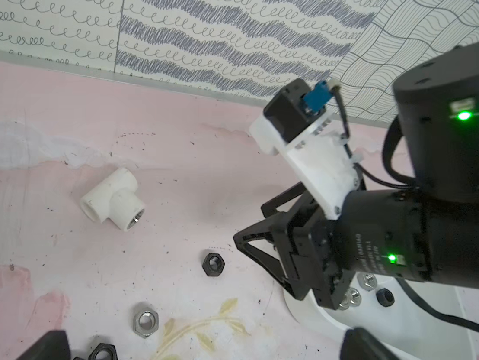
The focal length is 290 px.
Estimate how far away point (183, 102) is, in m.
0.496
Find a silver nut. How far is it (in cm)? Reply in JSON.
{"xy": [146, 320], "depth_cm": 29.6}
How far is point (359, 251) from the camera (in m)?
0.201
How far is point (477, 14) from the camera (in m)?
0.532
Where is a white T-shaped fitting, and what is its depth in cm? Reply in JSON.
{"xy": [111, 201], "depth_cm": 32.3}
